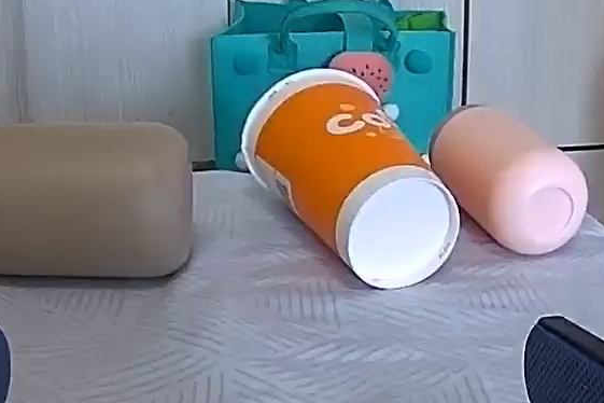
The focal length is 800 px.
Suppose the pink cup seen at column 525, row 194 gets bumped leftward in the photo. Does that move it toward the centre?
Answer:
yes
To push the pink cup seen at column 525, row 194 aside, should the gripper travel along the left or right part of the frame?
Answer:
right
